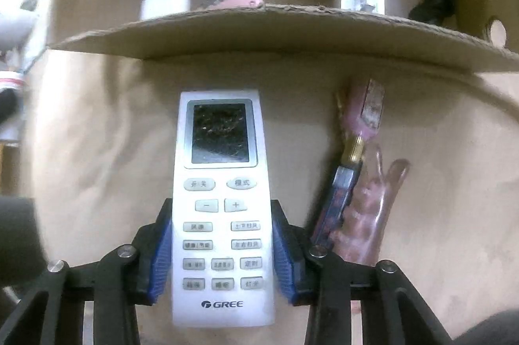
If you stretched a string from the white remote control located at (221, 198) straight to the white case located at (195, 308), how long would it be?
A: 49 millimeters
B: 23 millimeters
A
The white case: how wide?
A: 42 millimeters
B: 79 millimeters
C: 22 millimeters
A
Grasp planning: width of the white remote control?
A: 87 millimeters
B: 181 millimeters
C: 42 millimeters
C
